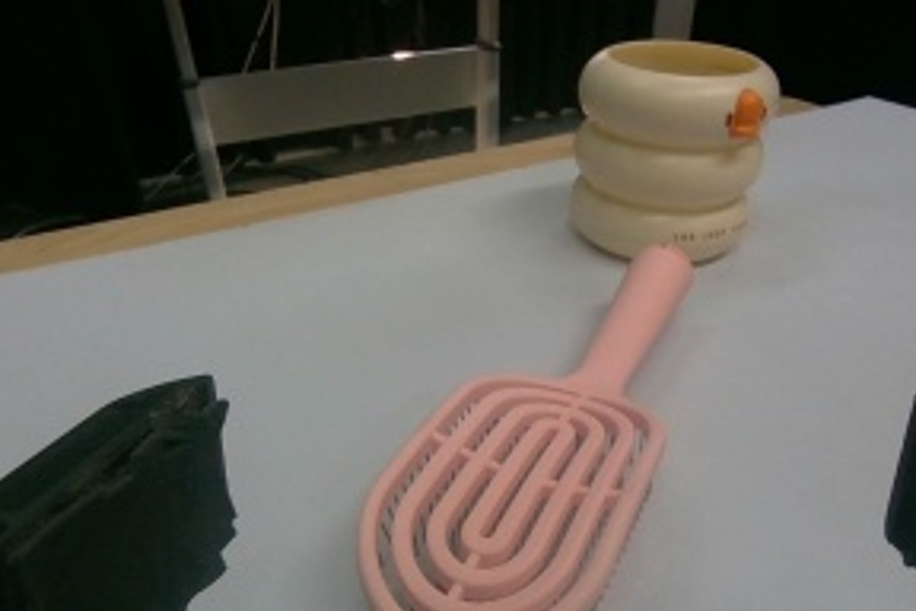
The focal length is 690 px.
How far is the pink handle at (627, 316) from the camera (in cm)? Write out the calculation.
True span ~ 2.1 cm
Edge pixels: (611, 308), (656, 332)
Span in pixels = sqrt((656 - 611)**2 + (332 - 308)**2) = 51 px
Distance = focal length * true span / span in pixels = 690 * 2.1 / 51 = 28.4 cm
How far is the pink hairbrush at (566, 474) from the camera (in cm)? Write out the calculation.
True span ~ 7.0 cm
Edge pixels: (439, 410), (638, 510)
Span in pixels = sqrt((638 - 439)**2 + (510 - 410)**2) = 223 px
Distance = focal length * true span / span in pixels = 690 * 7.0 / 223 = 21.7 cm
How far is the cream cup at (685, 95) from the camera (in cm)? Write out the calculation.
True span ~ 9.7 cm
Edge pixels: (580, 95), (777, 95)
Span in pixels = 777 - 580 = 197 px
Distance = focal length * true span / span in pixels = 690 * 9.7 / 197 = 34.0 cm
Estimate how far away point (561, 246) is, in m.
0.402
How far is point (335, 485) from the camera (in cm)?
24.9
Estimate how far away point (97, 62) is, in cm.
142.9
